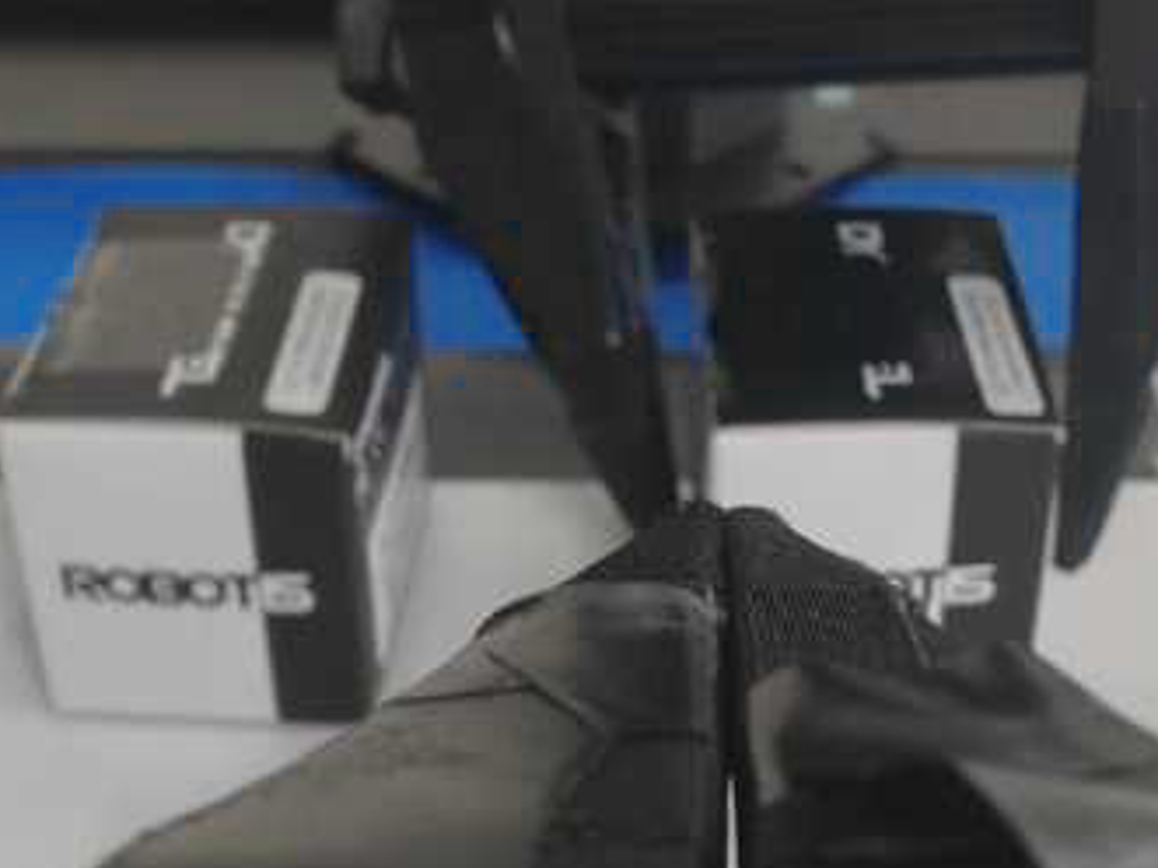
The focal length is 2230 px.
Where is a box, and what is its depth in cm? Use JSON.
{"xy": [208, 432], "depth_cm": 30.2}
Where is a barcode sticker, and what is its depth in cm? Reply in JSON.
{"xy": [1005, 379], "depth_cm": 31.7}
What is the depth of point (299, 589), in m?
0.317
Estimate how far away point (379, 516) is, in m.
0.326
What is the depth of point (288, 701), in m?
0.329
